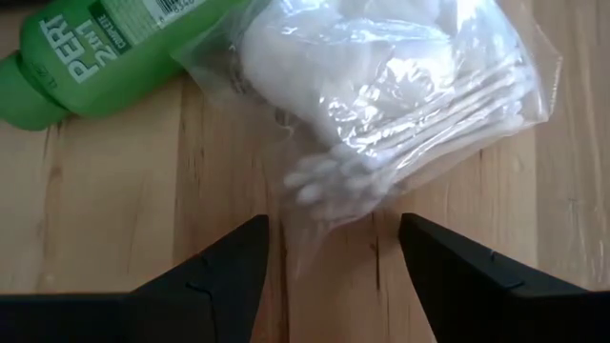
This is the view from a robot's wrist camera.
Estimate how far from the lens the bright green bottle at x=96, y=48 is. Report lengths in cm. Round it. About 9 cm from the camera.
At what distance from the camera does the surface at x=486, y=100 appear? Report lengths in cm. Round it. It's 9 cm away.
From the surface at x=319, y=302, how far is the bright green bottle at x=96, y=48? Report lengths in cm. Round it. It's about 11 cm.
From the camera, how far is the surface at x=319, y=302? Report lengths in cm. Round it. About 11 cm.
